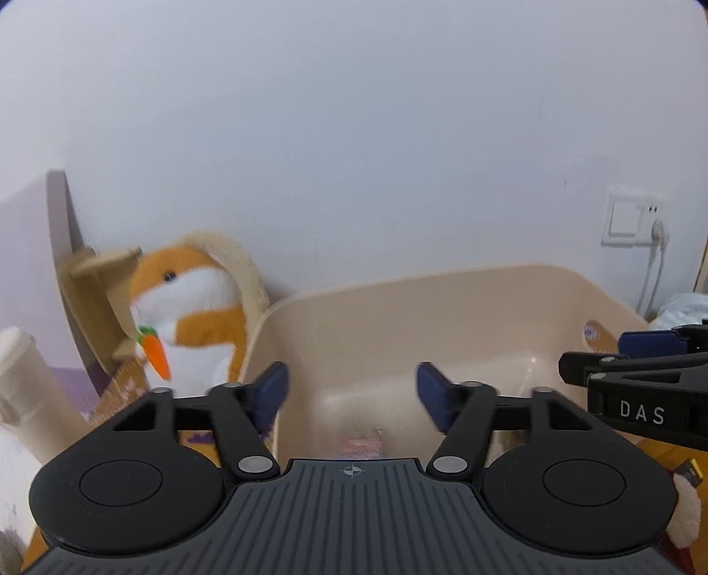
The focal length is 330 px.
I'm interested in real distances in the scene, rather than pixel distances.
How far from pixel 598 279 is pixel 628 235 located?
0.091 metres

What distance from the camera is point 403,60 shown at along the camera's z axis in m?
0.296

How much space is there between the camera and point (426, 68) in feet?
0.984

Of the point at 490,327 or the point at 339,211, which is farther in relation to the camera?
the point at 339,211

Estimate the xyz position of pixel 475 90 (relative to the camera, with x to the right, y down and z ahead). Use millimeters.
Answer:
(141, -229, 310)

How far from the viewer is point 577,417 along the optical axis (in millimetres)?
72

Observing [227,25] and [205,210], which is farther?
[205,210]

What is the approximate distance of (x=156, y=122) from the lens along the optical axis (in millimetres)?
315

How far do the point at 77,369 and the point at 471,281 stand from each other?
0.555 m

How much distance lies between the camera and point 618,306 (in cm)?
21.6

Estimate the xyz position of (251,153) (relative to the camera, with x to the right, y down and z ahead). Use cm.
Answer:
(-11.5, -15.7, 34.4)

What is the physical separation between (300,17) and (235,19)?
76mm

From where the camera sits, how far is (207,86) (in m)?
0.301

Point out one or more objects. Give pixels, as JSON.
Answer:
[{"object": "printed box", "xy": [359, 440]}]

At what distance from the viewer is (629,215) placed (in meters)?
0.370

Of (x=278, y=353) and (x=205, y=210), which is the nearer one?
(x=278, y=353)

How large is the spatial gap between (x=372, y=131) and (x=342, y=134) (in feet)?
0.108

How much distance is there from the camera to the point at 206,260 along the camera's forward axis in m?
0.279
